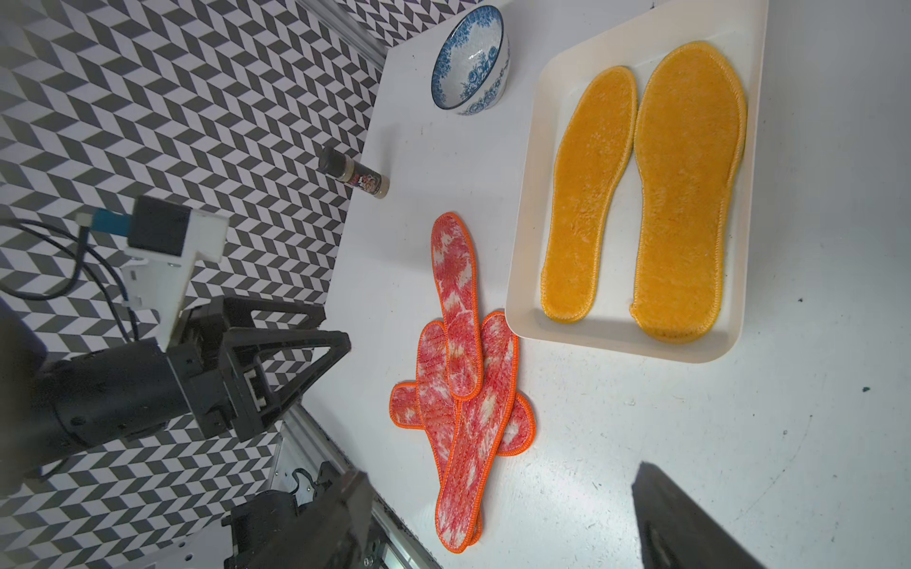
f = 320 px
- If a hand at the photo's centre reaches for the shallow white box at (726, 22), does it go left or right?
- right
- Turned upside down by a half turn, would the image show the yellow insole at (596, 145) in its left half?
- yes
